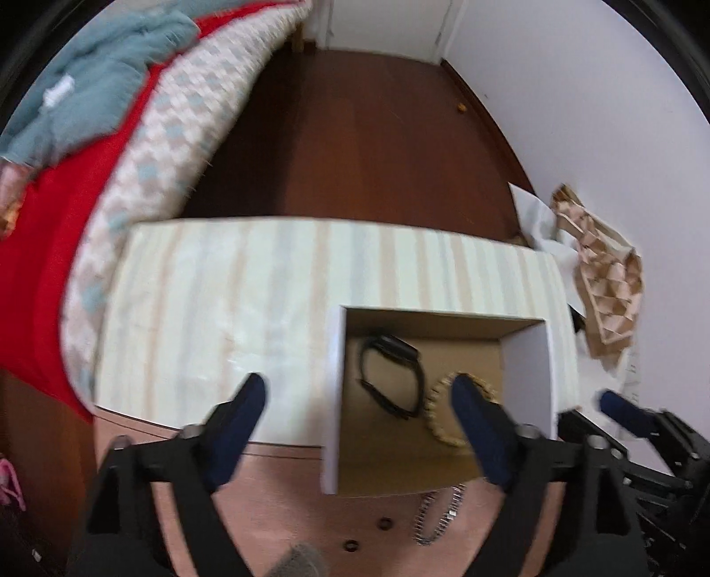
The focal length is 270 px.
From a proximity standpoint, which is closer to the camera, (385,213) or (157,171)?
(157,171)

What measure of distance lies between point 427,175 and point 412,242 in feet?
2.652

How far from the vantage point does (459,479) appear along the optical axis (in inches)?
5.89

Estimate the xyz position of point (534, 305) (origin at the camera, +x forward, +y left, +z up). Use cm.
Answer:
(28.1, -21.5, -0.5)

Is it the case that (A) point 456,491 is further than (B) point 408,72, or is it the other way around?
(B) point 408,72

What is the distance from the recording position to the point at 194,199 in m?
0.759

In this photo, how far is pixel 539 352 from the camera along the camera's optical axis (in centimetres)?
19.4

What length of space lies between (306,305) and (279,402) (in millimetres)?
89

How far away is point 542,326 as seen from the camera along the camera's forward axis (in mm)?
194

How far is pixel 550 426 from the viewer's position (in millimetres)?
163

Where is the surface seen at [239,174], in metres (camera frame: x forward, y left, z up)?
(0.818, 0.411, 0.444)

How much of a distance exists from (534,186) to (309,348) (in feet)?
3.911

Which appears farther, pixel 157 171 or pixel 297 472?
pixel 157 171

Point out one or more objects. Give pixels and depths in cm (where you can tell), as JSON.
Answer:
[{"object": "silver chain bracelet", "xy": [439, 515]}, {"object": "tan beaded bracelet", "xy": [448, 425]}, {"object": "black watch band", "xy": [392, 377]}, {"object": "striped cloth", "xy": [222, 302], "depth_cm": 23.0}, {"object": "open cardboard box", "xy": [528, 369], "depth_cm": 20.6}]

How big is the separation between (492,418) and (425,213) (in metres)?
0.879

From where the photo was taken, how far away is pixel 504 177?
1.036 m

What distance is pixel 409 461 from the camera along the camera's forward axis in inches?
8.12

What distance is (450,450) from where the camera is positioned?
0.214 metres
